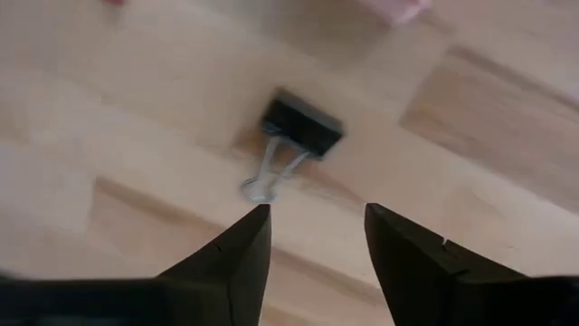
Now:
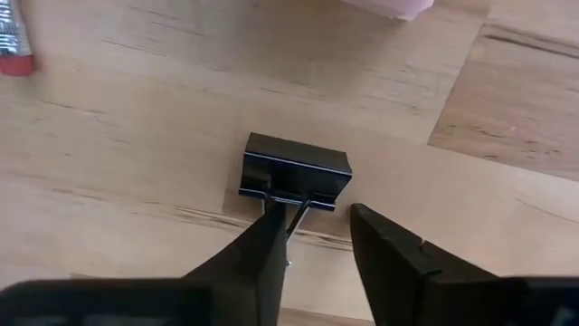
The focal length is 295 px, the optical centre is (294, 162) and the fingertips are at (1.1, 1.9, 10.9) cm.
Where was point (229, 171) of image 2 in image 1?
[248, 114]
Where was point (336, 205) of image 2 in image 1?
[324, 158]
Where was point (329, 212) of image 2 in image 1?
[317, 162]
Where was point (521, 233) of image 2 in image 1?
[458, 214]
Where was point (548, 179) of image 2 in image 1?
[482, 172]
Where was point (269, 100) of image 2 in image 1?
[293, 64]
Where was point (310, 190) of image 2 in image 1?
[309, 143]
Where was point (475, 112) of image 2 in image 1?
[435, 106]
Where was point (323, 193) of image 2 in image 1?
[317, 147]
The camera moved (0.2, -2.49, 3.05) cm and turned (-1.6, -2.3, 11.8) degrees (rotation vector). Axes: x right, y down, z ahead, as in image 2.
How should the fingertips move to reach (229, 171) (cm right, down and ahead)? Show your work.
Same point in image 1: (248, 114)
Lens distortion: small
Corrected for the turn = (248, 114) rotated by (1.6, 2.3, -11.8) degrees = (250, 115)
Shift in y = 115 − 171 = -56 px
Pixels from centre = 115 − 162 = -47 px
Depth = (focal length × move down − pixels from centre × move ahead) / shift = (295 × (-2.49) − (-47) × 3.05) / (-56) = (-734.55 − (-143.35)) / (-56) = -591.2 / (-56) = 10.6 cm
Right of the camera = (x − centre x) × depth / focal length = (229 − 294) × 10.6 / 295 = -2.3 cm
Down from the camera = (y − centre y) × depth / focal length = (171 − 162) × 10.6 / 295 = 0.3 cm
Offset = (right, down, depth) − fingertips = (-2.3, 0.3, 10.6) − (1.1, 1.9, 10.9) = (-3.4, -1.6, -0.3) cm
Would closing now pinch that exact spot? maybe
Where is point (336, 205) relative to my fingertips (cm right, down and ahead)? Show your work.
Same point in image 1: (324, 158)
Lens distortion: small
Corrected for the turn = (324, 158) rotated by (1.6, 2.3, -11.8) degrees = (334, 142)
Shift in y = 142 − 205 = -63 px
Pixels from centre = 142 − 162 = -20 px
Depth = (focal length × move down − pixels from centre × move ahead) / shift = (295 × (-2.49) − (-20) × 3.05) / (-63) = (-734.55 − (-61)) / (-63) = -673.55 / (-63) = 10.7 cm
Right of the camera = (x − centre x) × depth / focal length = (336 − 294) × 10.7 / 295 = 1.5 cm
Down from the camera = (y − centre y) × depth / focal length = (205 − 162) × 10.7 / 295 = 1.6 cm
Offset = (right, down, depth) − fingertips = (1.5, 1.6, 10.7) − (1.1, 1.9, 10.9) = (0.4, -0.3, -0.2) cm
Would closing now pinch that exact spot? yes
